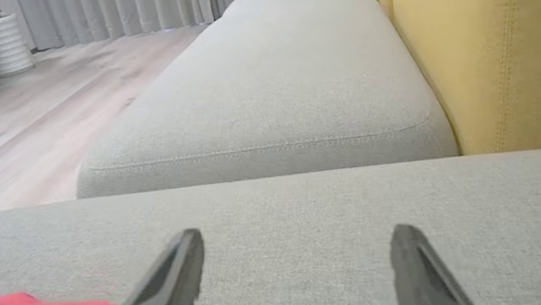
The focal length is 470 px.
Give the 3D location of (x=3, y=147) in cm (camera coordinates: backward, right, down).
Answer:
(-196.0, -110.1, -1.6)

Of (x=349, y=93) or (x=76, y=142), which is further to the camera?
(x=76, y=142)

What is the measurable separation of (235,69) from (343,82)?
0.232 meters

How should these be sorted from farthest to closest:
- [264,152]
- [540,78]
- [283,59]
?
[283,59]
[264,152]
[540,78]

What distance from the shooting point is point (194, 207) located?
1.423ft

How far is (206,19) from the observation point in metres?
3.841

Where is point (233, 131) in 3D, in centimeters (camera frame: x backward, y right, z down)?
(-66.7, -5.2, -2.8)

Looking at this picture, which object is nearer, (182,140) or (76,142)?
(182,140)

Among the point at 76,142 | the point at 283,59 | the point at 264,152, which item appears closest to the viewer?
the point at 264,152

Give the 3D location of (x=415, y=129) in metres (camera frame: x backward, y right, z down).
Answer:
(-0.622, 0.195, -0.030)

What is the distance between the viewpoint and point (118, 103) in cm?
223.2

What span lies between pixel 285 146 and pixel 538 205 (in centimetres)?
35.3

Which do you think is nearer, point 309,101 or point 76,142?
point 309,101

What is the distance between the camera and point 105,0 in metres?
3.912

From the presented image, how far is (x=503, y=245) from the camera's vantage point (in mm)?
294

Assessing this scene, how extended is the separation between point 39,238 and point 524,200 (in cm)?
42.3

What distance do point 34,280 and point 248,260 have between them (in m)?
0.178

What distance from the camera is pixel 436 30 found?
29.70 inches

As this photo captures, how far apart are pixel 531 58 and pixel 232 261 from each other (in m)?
0.392

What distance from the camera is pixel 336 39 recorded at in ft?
3.171

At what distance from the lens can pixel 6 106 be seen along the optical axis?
2597 millimetres

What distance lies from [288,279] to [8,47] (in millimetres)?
3562

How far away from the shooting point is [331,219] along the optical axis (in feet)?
1.187
